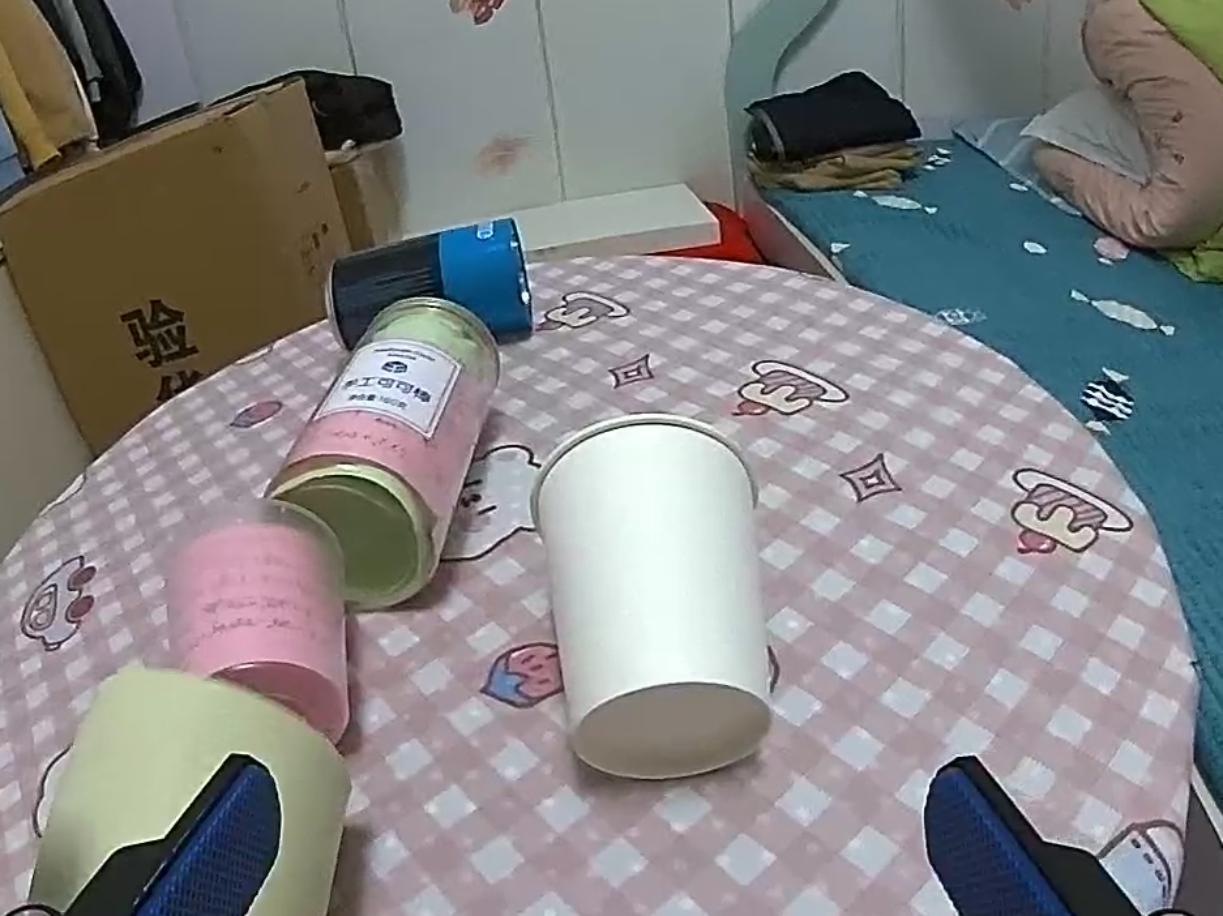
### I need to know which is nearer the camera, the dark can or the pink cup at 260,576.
The pink cup

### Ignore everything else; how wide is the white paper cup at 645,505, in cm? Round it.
6 cm

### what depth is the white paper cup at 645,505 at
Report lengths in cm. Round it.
22 cm

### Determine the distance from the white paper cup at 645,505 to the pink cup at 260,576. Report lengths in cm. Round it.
12 cm

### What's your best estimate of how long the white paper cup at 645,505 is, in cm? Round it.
11 cm

